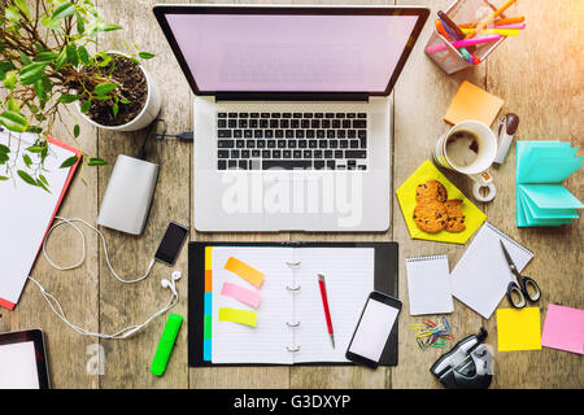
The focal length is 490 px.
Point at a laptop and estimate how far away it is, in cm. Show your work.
Pixel: (291, 112)
Endpoints: (275, 5), (312, 231)
Size in pixels = sqrt((312 - 275)^2 + (231 - 5)^2) = 229 px
Real size: about 40.7 cm
Depth = focal length * real size / size in pixels = 490 * 40.7 / 229 = 87.1 cm
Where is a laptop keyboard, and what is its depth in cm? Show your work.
Pixel: (292, 140)
Endpoints: (217, 140), (366, 142)
Size in pixels = sqrt((366 - 217)^2 + (142 - 140)^2) = 149 px
Real size: about 26.6 cm
Depth = focal length * real size / size in pixels = 490 * 26.6 / 149 = 87.5 cm
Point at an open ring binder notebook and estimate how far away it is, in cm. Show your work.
Pixel: (282, 300)
Endpoints: (188, 313), (396, 284)
Size in pixels = sqrt((396 - 188)^2 + (313 - 284)^2) = 210 px
Real size: about 38.7 cm
Depth = focal length * real size / size in pixels = 490 * 38.7 / 210 = 90.3 cm
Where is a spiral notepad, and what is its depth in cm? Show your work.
Pixel: (487, 270)
Endpoints: (469, 306), (505, 235)
Size in pixels = sqrt((505 - 469)^2 + (306 - 235)^2) = 80 px
Real size: about 14.8 cm
Depth = focal length * real size / size in pixels = 490 * 14.8 / 80 = 90.7 cm
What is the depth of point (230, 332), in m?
0.909
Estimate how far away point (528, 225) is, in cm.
90.5
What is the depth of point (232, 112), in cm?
87.9
